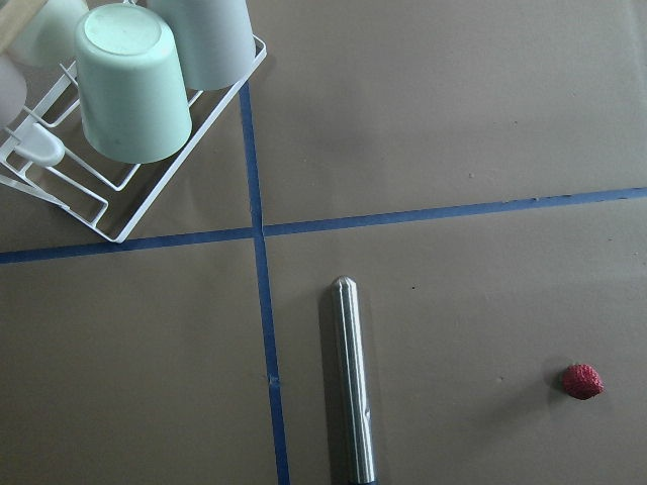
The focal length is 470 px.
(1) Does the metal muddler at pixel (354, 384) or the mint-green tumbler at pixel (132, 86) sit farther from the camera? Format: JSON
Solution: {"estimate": "metal muddler"}
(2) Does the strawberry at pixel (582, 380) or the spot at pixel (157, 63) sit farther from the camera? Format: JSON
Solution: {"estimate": "strawberry at pixel (582, 380)"}
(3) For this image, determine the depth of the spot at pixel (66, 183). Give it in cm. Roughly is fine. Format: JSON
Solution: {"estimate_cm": 42}
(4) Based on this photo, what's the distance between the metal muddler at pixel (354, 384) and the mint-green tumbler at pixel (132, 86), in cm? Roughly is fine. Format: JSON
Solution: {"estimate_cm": 28}
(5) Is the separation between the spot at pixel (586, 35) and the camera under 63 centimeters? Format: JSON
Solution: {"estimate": true}
